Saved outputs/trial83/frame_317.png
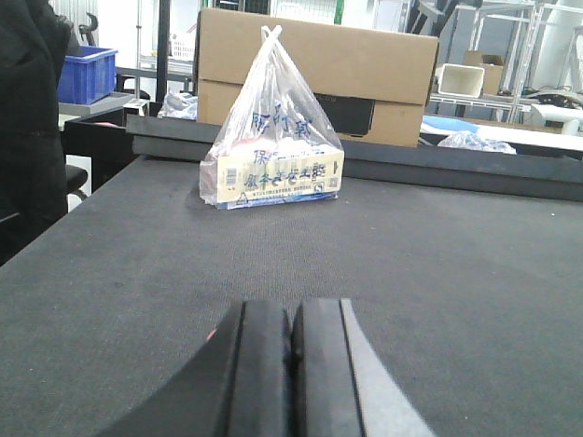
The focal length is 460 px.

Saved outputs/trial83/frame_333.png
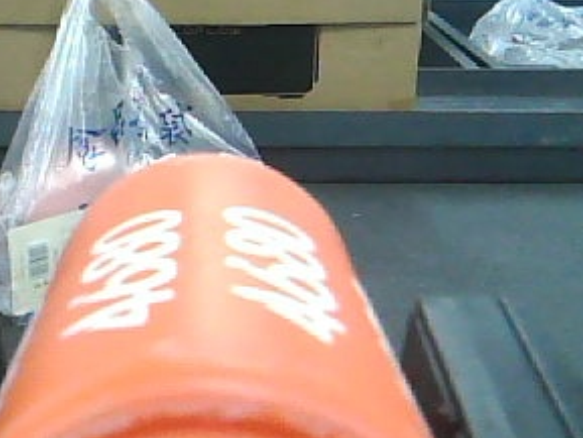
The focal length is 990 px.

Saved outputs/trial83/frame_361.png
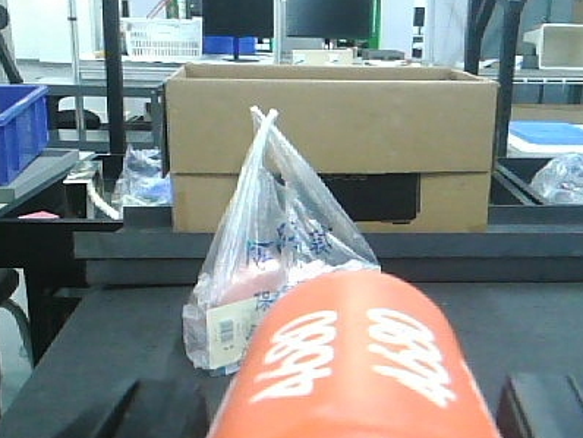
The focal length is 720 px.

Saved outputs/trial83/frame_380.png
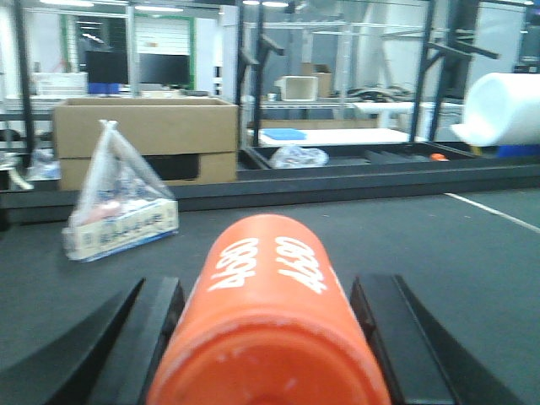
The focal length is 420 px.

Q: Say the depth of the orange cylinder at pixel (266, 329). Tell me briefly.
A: 8.8 cm or so.
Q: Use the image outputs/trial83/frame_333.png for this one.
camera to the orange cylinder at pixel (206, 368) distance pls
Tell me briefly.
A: Close to 8.7 cm.
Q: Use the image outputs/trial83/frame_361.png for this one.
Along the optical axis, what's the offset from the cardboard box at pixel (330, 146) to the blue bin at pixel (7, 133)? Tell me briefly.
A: The blue bin at pixel (7, 133) sits 57.6 cm further back.
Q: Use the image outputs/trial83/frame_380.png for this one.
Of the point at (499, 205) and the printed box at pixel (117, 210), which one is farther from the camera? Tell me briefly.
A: The point at (499, 205) is deeper.
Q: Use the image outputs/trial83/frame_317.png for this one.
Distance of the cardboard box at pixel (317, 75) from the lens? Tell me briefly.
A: Its depth is about 86.6 cm.
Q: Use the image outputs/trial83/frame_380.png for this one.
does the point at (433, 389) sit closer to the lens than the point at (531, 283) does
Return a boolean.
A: true
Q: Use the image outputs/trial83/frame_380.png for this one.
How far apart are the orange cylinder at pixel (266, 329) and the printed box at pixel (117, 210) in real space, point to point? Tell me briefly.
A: They're about 79.8 cm apart.
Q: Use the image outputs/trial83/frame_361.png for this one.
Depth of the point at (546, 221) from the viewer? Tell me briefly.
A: Estimated at 122.7 cm.
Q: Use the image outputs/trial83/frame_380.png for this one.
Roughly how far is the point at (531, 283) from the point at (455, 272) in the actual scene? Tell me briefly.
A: I'd say 13.8 cm.
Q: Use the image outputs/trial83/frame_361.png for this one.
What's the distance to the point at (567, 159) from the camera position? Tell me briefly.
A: The camera is 175.2 cm from the point at (567, 159).
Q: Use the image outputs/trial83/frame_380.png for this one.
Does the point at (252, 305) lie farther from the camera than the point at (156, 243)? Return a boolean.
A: false
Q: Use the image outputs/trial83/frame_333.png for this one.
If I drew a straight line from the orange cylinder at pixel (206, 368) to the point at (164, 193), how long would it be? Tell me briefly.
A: Roughly 5.7 cm in a straight line.
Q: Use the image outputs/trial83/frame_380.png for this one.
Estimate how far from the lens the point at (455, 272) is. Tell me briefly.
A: I'd estimate 83.6 cm.
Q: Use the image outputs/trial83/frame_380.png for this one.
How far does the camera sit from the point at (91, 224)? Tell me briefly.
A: The point at (91, 224) sits about 79.4 cm away.
